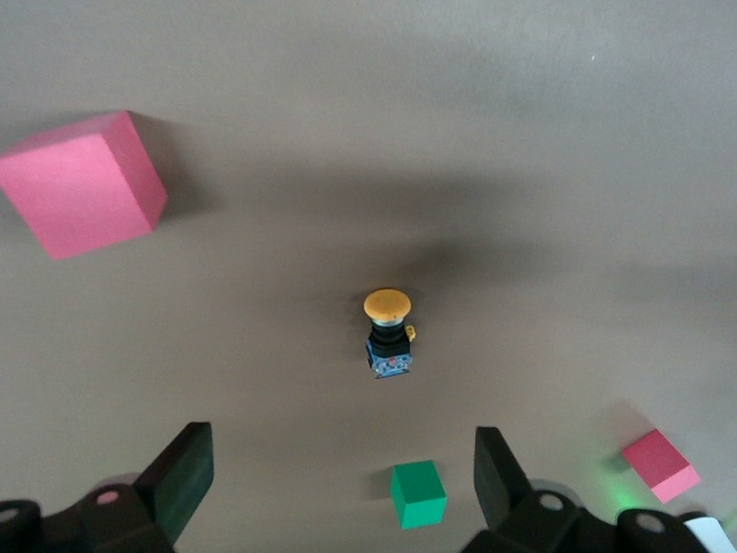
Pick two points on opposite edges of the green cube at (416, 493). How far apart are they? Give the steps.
Real size ≈ 5.9 cm
Opposite edges: (393, 498), (442, 489)
Size in pixels = √((442 - 393)² + (498 - 489)²) = 50 px
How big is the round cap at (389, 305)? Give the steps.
Real size ≈ 3.8 cm
Opposite edges: (364, 305), (410, 305)
Size in pixels = 410 - 364 = 46 px
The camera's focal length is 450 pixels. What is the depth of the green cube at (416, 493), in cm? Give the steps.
Distance from the camera = focal length · real size / size in pixels = 450 · 5.9 / 50 = 53.1 cm
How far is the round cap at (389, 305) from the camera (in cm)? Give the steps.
Distance from the camera = focal length · real size / size in pixels = 450 · 3.8 / 46 = 37.2 cm
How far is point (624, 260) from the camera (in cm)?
43.3
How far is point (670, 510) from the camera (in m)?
0.759
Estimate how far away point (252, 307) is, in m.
0.368
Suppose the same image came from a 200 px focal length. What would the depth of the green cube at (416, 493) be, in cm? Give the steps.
Distance from the camera = focal length · real size / size in pixels = 200 · 5.9 / 50 = 23.6 cm
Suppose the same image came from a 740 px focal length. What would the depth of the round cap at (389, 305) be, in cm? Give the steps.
Distance from the camera = focal length · real size / size in pixels = 740 · 3.8 / 46 = 61.1 cm
